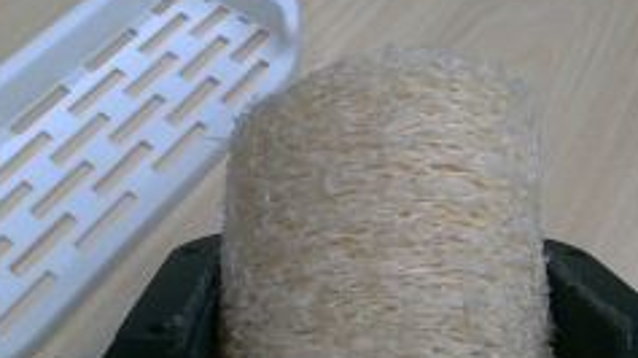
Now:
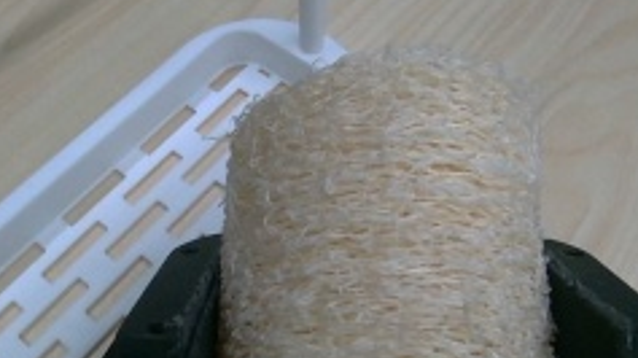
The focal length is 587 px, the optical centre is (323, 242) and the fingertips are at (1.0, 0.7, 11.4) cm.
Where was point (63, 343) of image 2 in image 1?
[8, 238]
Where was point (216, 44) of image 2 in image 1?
out of view
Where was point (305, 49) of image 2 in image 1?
out of view
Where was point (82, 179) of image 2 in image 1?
[27, 91]
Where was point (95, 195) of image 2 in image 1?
[41, 108]
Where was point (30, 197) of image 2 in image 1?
out of view
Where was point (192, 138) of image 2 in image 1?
[135, 57]
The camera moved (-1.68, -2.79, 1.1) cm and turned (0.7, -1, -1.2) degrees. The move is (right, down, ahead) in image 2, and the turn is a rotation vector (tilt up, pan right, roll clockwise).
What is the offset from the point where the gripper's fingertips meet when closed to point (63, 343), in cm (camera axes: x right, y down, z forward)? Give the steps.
In image 1: (8, 238)
Lens distortion: small
With the camera's turn undone = (8, 238) rotated by (-0.7, 1, 1.2) degrees = (21, 239)
Shift in y = 239 - 343 = -104 px
Pixels from centre = 239 - 242 = -3 px
Depth = (focal length × move down - pixels from centre × move ahead) / shift = (587 × (-2.79) - (-3) × 1.1) / (-104) = (-1637.73 - (-3.3)) / (-104) = -1634.43 / (-104) = 15.7 cm
Right of the camera = (x - centre x) × depth / focal length = (63 - 323) × 15.7 / 587 = -7.0 cm
Down from the camera = (y - centre y) × depth / focal length = (343 - 242) × 15.7 / 587 = 2.7 cm
From the fingertips = (right, down, depth) - fingertips = (-7.0, 2.7, 15.7) - (1.0, 0.7, 11.4) = (-8.0, 2.0, 4.3) cm
Between the fingers? no
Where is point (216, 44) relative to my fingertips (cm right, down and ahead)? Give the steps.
In image 1: out of view, so can't triangulate
Depth by eye ≈ 19.0 cm
Right of the camera = (x - centre x) × depth / focal length = (216 - 323) × 19.0 / 587 = -3.5 cm
Down from the camera = (y - centre y) × depth / focal length = (44 - 242) × 19.0 / 587 = -6.4 cm
From the fingertips = (right, down, depth) - fingertips = (-3.5, -6.4, 19.0) - (1.0, 0.7, 11.4) = (-4.5, -7.1, 7.6) cm
Between the fingers? no
